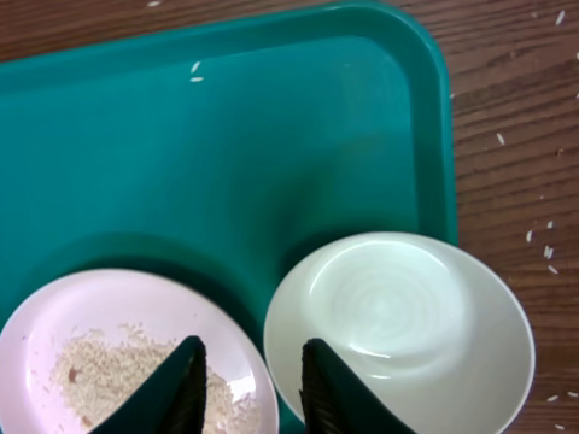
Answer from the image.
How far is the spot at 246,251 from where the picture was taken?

0.23 m

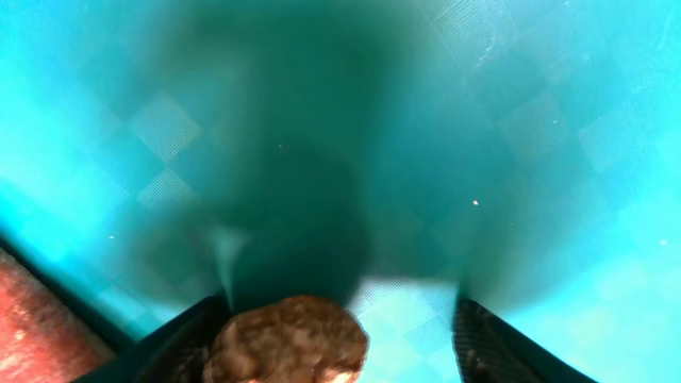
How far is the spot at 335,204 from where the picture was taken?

0.08 m

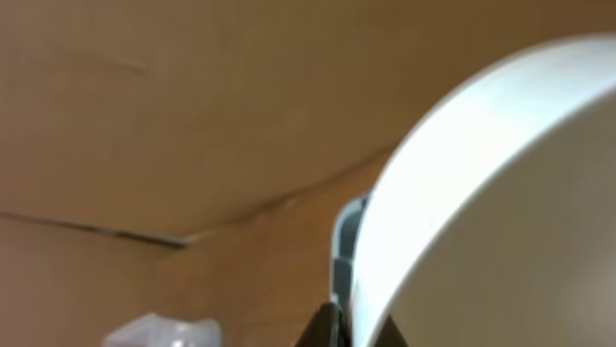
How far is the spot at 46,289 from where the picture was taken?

1.12 m

